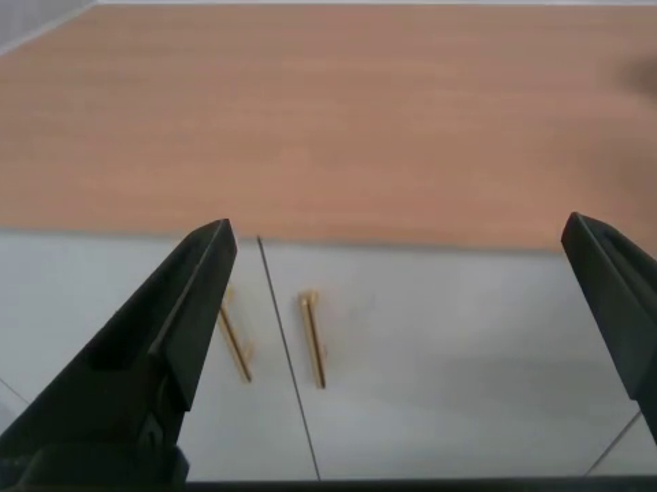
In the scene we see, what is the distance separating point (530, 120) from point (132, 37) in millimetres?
584

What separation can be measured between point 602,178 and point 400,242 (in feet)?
0.658

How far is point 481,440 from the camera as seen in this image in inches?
24.44

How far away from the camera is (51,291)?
45.0 centimetres

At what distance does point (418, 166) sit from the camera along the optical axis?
1.296 feet

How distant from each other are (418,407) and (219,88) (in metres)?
0.465

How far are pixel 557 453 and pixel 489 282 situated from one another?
43.8cm

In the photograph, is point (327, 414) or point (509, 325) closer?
point (509, 325)

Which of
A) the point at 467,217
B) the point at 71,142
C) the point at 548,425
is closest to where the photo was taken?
the point at 467,217

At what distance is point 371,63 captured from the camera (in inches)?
22.94

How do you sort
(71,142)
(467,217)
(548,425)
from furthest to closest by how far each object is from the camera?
(548,425), (71,142), (467,217)

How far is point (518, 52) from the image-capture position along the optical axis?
2.007 feet

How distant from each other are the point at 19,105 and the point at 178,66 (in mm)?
182

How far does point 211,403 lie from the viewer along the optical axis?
0.613m

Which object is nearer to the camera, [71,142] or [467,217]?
[467,217]

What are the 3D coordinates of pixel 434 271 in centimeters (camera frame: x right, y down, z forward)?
(8.9, 2.1, 36.8)

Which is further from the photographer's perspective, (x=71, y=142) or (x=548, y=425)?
(x=548, y=425)

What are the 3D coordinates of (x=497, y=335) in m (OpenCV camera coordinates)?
(0.168, 0.089, 0.427)

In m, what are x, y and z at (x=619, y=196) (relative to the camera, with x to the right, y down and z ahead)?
(0.244, -0.042, 0.352)

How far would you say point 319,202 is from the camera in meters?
0.359

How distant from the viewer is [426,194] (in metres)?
0.361

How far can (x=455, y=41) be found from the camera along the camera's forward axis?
650mm

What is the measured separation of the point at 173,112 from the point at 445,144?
290 mm
